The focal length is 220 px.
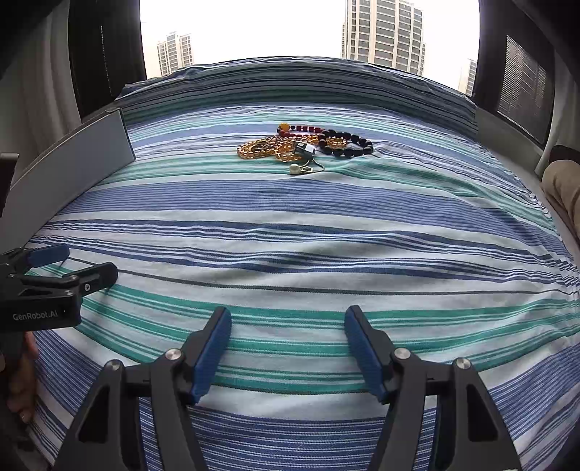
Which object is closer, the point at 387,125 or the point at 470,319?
the point at 470,319

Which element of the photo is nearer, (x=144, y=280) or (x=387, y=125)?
(x=144, y=280)

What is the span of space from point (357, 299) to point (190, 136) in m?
0.36

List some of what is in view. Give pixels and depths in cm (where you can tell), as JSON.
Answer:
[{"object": "black bead bracelet", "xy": [348, 143]}, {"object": "long grey flat box", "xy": [73, 163]}, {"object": "amber bead strand", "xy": [261, 149]}, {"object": "pearl earring", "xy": [295, 169], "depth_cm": 21.5}, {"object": "red bead string", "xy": [301, 129]}]

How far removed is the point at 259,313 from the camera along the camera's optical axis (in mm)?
120

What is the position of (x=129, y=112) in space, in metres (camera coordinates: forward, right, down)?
(0.488, -0.517, -0.454)

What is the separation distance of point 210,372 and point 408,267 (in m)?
0.14

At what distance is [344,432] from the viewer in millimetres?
75

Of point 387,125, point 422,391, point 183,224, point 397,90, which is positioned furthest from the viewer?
point 397,90

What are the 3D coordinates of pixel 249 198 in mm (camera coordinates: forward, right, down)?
(190, -32, -45)

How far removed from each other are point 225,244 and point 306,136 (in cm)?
20.8

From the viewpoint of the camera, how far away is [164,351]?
0.10 metres

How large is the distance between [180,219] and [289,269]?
107 mm

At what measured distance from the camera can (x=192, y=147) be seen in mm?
285

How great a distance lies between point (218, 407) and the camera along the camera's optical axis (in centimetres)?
8.4

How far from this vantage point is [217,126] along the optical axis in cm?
34.4

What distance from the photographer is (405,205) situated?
7.17 inches

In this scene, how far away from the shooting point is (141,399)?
8.0cm
